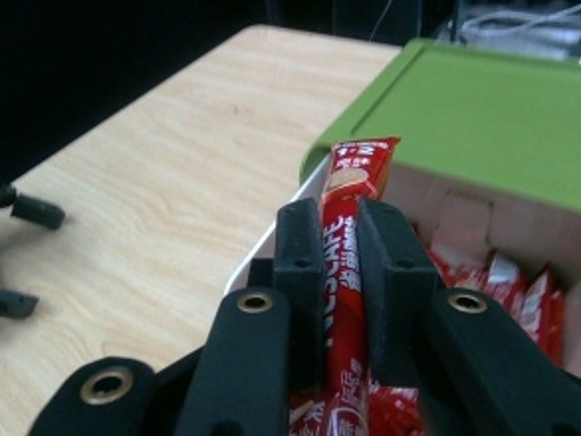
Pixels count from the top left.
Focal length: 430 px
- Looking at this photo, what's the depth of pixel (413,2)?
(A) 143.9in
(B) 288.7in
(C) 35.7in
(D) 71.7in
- D
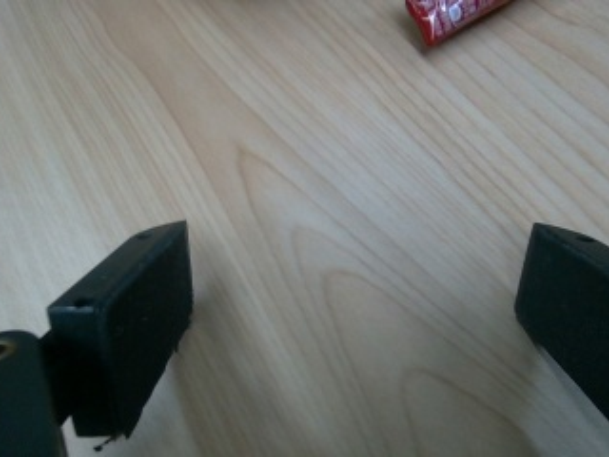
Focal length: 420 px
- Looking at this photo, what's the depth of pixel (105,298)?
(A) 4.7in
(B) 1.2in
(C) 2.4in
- C
